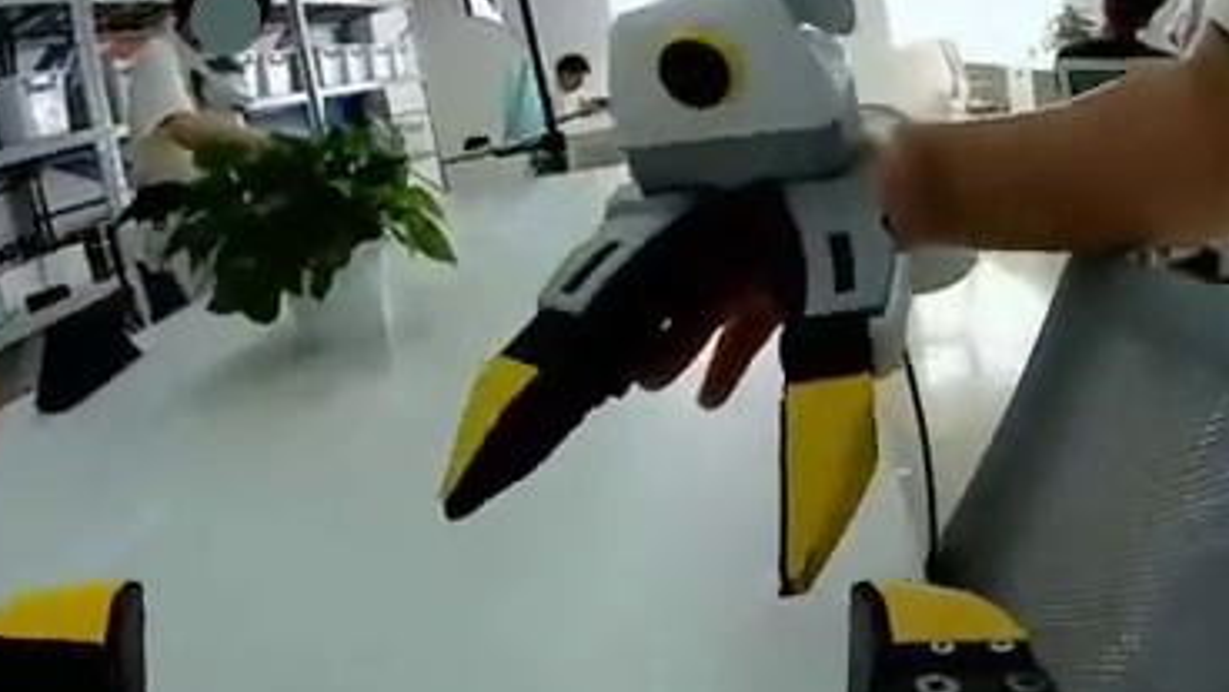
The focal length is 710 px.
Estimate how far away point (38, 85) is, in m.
1.966
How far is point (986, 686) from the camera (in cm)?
6.5
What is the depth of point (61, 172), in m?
2.568
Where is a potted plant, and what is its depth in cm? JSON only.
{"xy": [288, 215], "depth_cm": 81.9}
